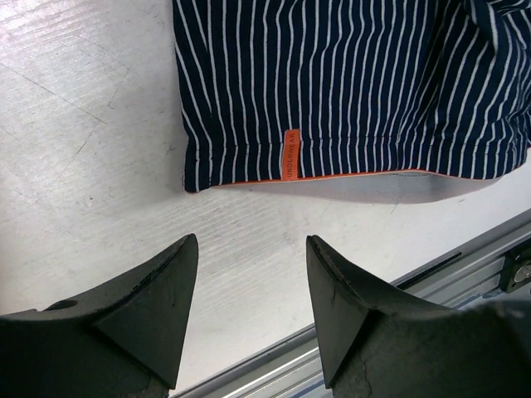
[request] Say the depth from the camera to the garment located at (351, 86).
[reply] I'd estimate 17.7 cm.
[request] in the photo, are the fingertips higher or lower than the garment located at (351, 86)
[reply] The fingertips are lower in the photo.
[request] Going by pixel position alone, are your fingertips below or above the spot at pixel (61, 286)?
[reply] In the picture, the fingertips are above the spot at pixel (61, 286).
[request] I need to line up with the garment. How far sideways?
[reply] Roughly 5.1 cm to the right for the garment.
